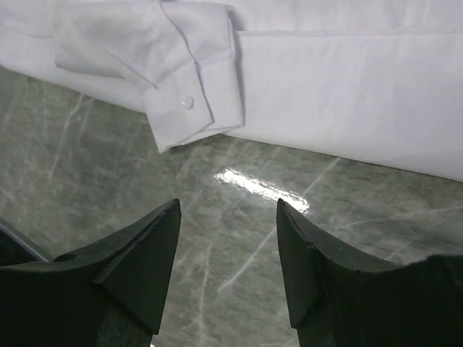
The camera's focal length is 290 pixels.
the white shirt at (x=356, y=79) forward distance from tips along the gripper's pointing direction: 9.1 cm
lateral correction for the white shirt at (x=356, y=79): right
